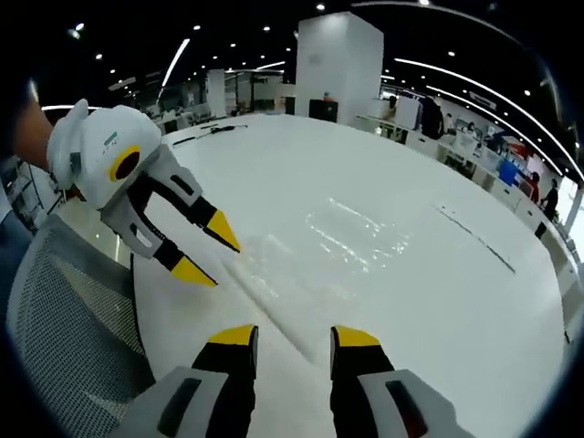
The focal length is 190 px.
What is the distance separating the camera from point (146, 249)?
0.449ft

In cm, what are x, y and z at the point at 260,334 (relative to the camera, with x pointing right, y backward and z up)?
(-3.2, -17.0, -10.0)

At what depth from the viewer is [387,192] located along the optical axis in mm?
402

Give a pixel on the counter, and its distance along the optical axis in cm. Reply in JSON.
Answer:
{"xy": [438, 301], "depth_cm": 19.1}

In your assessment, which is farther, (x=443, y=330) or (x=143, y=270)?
(x=143, y=270)

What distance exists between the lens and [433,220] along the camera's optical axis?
33.1 cm

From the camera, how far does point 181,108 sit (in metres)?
3.616

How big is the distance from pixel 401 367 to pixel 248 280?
199mm

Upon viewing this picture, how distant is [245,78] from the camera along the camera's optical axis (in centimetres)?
396.2

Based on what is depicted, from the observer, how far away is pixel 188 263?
161mm

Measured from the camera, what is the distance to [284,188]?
0.389 metres

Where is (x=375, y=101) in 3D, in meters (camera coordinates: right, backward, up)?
(1.017, -1.813, 1.620)

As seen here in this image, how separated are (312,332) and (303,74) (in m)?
2.900

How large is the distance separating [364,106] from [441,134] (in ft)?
3.503

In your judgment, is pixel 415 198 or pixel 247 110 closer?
pixel 415 198

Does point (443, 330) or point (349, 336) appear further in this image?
point (443, 330)

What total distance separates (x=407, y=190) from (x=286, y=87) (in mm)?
5097

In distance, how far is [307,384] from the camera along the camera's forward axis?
133mm
